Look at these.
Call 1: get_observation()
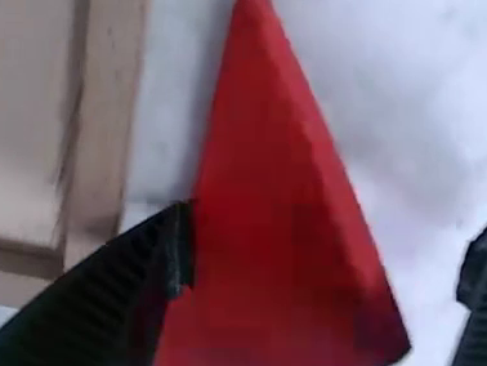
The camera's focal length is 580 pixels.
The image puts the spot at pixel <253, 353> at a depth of 0.109 m.
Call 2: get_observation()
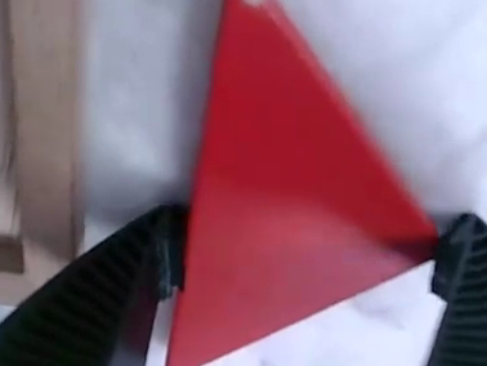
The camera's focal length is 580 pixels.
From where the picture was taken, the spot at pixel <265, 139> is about 0.102 m away.
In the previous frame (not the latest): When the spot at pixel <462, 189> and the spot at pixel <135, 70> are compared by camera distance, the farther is the spot at pixel <462, 189>.
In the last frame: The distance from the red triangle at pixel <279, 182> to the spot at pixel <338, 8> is 0.033 m.
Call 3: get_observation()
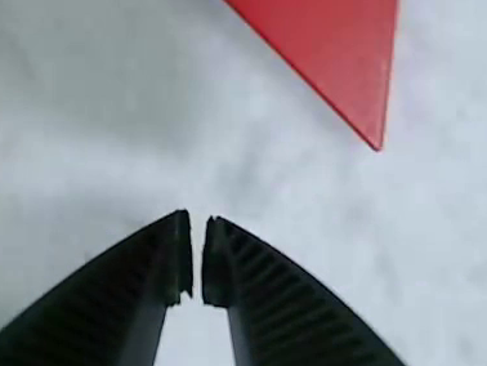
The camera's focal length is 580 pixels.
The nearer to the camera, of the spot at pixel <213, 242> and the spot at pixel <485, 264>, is the spot at pixel <213, 242>.
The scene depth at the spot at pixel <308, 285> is 0.105 m.
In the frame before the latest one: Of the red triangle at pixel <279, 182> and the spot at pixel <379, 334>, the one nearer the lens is the red triangle at pixel <279, 182>.
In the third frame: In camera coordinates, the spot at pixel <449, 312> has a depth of 0.163 m.
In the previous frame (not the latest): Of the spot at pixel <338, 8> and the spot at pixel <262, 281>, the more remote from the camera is the spot at pixel <262, 281>.
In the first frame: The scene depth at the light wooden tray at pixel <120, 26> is 0.100 m.
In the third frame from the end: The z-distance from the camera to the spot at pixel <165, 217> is 0.115 m.
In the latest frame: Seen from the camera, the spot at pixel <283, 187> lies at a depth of 0.146 m.
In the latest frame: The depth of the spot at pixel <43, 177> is 0.144 m.
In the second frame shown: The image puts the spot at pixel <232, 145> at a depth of 0.103 m.
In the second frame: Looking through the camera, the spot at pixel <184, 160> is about 0.108 m away.
